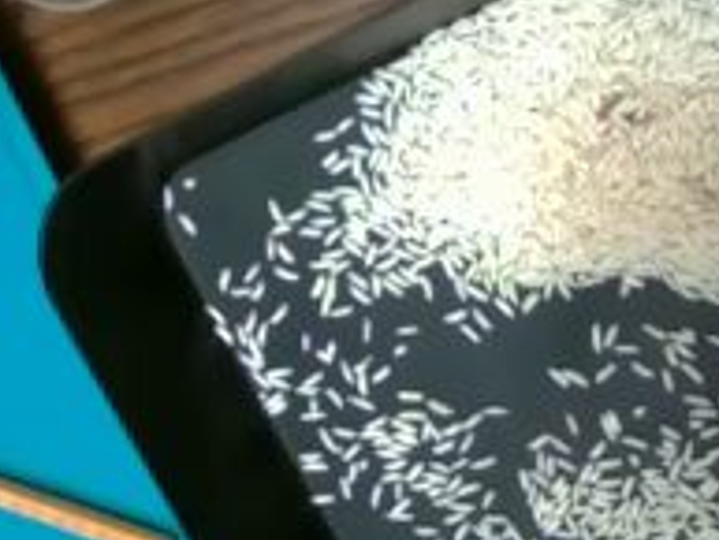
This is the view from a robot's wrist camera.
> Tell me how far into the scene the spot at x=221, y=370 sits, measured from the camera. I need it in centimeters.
Maybe 31.1 cm.
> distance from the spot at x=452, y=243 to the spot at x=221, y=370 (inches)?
Around 2.7 in.
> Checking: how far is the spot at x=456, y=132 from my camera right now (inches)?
10.9 in, roughly.
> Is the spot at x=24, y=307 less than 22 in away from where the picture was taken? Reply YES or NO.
YES
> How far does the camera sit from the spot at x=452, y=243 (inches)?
I'd say 11.2 in.
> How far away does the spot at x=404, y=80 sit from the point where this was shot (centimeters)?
Roughly 27.6 cm.
